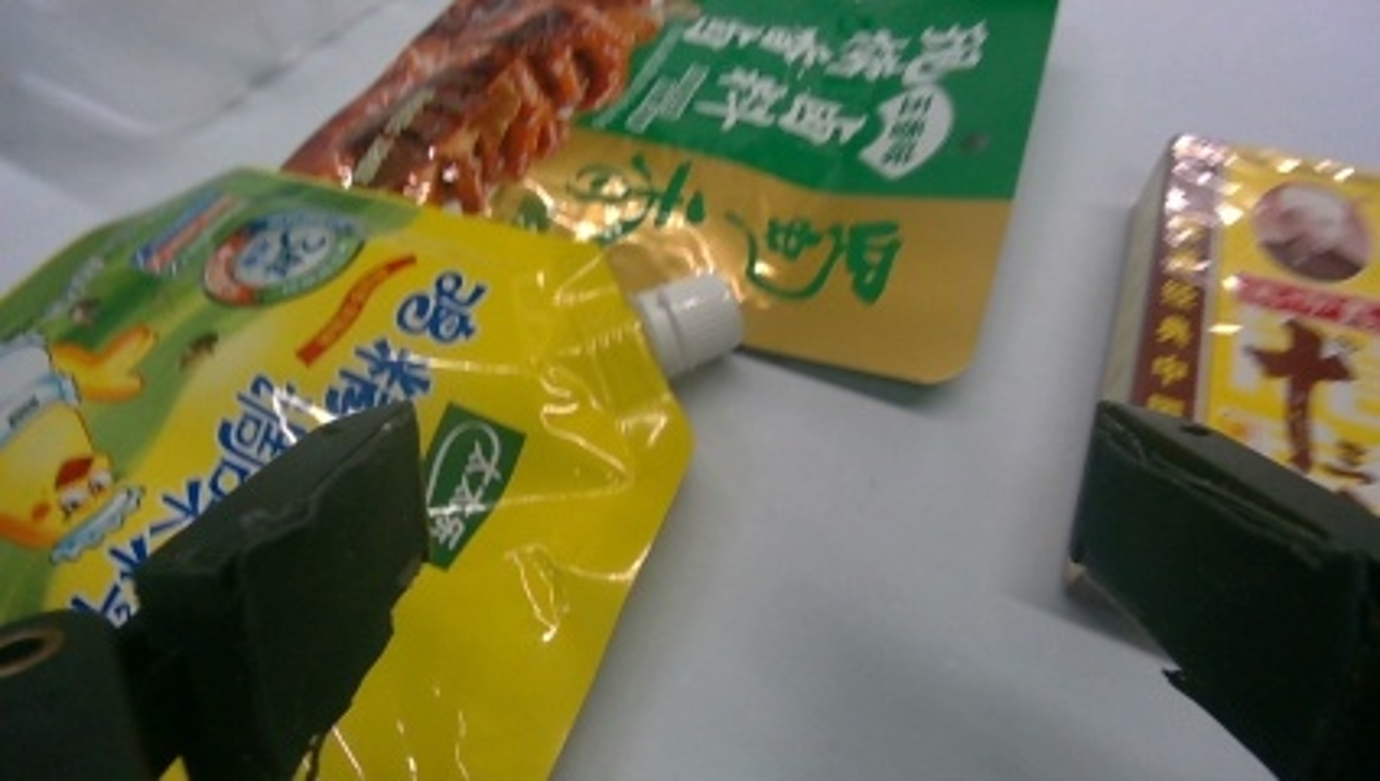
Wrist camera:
Which of these is closer to the viewer: the white cap at [691, 317] or the packet at [772, 141]?
a. the white cap b. the packet
-> a
How wide does the hand have to open to take the white cap at [691, 317]?
a. 5 cm b. 2 cm c. 1 cm d. 10 cm
-> b
How far apart, point to point, are the white cap at [691, 317] and the packet at [772, 141]?
a. 12 cm b. 8 cm c. 6 cm
-> b
